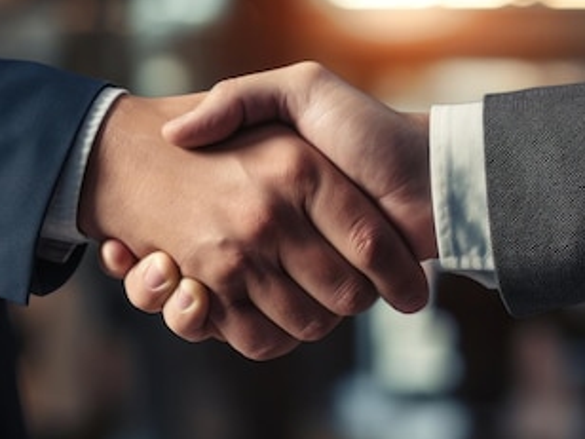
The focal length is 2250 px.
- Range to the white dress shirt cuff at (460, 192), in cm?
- Maybe 108.4 cm.
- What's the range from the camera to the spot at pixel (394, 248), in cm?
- Maybe 108.8 cm.
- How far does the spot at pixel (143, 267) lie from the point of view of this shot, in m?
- Close to 1.092 m.
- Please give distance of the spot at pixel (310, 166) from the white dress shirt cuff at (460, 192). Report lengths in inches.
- Straight line: 2.9 in.
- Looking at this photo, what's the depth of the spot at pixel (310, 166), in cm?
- It's 107.9 cm away.
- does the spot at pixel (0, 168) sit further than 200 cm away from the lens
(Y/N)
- N.
